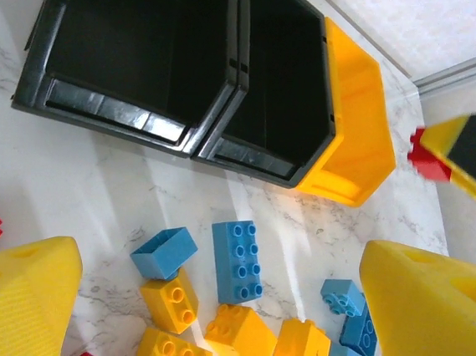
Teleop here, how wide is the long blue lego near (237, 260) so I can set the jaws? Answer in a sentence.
To fit around the long blue lego near (237, 260), the fingers should spread 3.6cm.

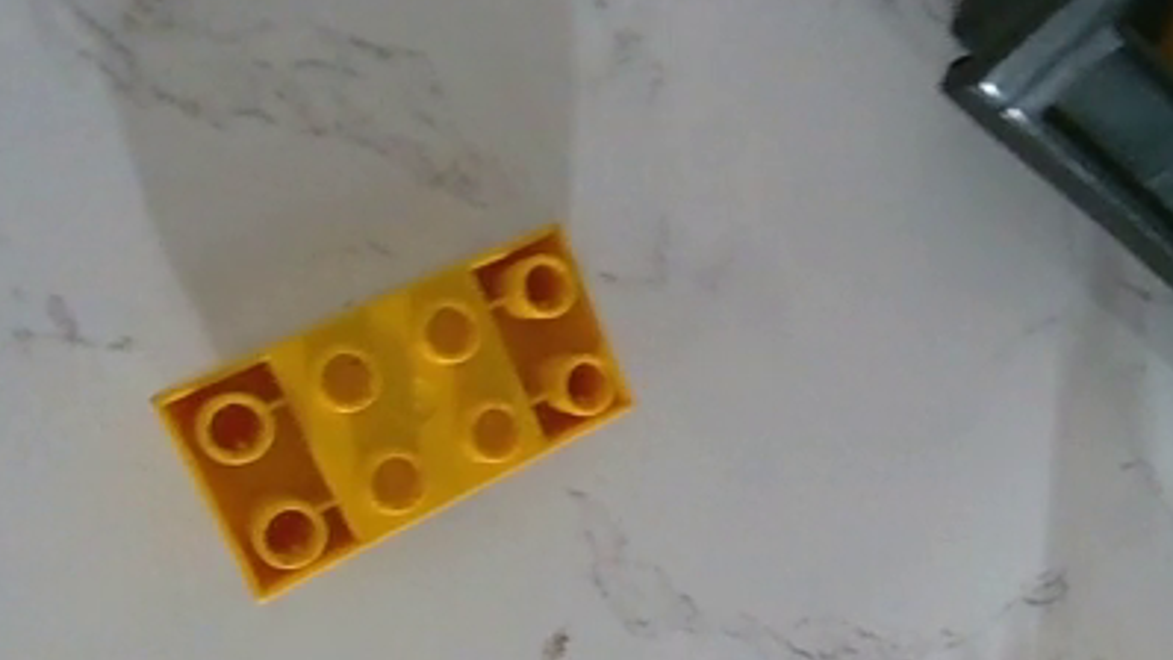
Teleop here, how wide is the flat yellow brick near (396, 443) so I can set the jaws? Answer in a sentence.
To fit around the flat yellow brick near (396, 443), the fingers should spread 3.1cm.

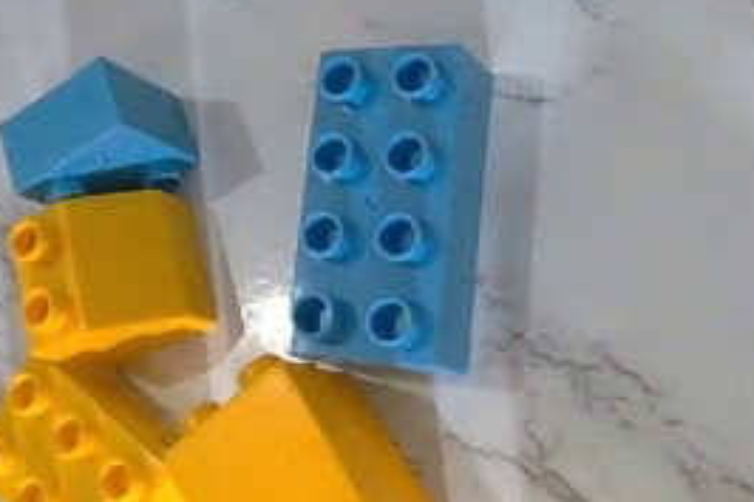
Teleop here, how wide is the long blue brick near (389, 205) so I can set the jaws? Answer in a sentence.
To fit around the long blue brick near (389, 205), the fingers should spread 3.5cm.

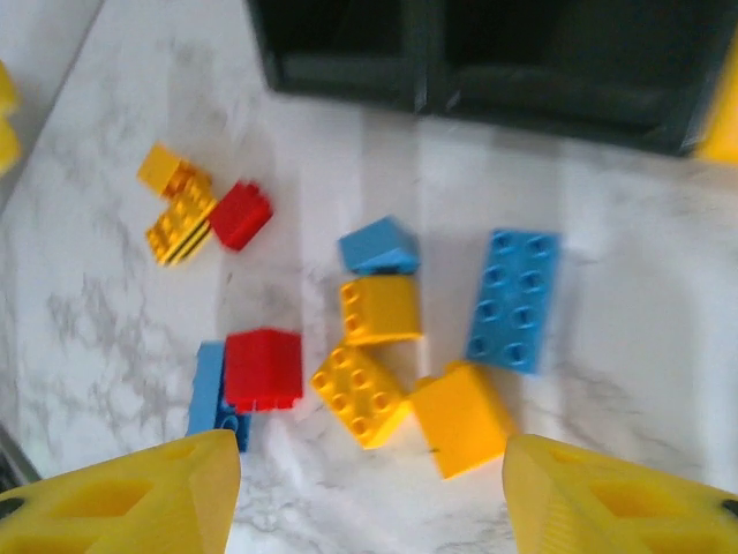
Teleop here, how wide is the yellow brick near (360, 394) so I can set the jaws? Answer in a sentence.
To fit around the yellow brick near (360, 394), the fingers should spread 3.4cm.

